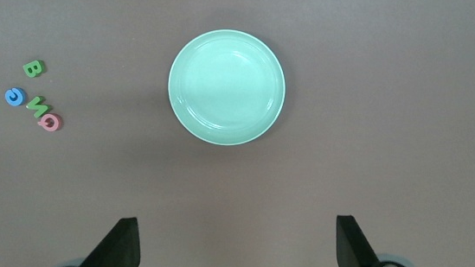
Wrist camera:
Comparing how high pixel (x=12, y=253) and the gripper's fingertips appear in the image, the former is lower.
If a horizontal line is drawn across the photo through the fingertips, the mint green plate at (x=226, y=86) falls above it.
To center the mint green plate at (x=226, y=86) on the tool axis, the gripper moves 1.7 inches to the left and 1.4 inches up.
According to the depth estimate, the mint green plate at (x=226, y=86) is 23.2 inches from the camera.
